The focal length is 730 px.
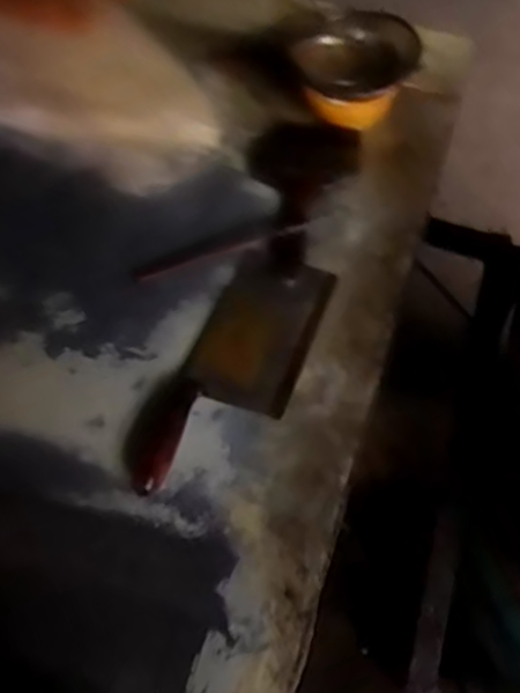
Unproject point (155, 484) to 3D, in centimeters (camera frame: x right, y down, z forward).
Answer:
(-9.2, 12.2, 66.0)

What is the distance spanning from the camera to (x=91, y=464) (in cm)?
70.3

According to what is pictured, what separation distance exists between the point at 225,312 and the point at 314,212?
16.5 centimetres

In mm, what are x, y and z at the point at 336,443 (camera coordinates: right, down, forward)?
(71, 90, 679)

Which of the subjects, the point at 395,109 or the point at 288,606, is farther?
the point at 395,109

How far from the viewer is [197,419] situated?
0.715 m

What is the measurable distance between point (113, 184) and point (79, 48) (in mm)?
191

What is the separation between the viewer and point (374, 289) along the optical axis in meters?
0.776

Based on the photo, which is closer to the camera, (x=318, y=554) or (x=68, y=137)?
(x=318, y=554)

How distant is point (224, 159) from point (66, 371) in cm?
31.1

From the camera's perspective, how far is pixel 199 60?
0.945m

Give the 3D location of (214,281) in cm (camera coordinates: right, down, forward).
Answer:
(-5.0, -7.1, 81.0)

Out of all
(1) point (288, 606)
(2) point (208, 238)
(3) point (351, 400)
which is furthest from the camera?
(2) point (208, 238)

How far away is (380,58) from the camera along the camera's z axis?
876mm

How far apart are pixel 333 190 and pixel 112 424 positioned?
1.209ft

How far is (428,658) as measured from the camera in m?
0.784

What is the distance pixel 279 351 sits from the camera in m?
0.736

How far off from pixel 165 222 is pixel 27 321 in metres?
0.185

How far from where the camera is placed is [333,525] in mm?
657

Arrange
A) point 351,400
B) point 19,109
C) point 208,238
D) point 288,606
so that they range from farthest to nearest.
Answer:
point 19,109
point 208,238
point 351,400
point 288,606

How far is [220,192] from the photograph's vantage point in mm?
854

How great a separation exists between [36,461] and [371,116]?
0.539 metres

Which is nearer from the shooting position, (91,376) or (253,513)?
(253,513)
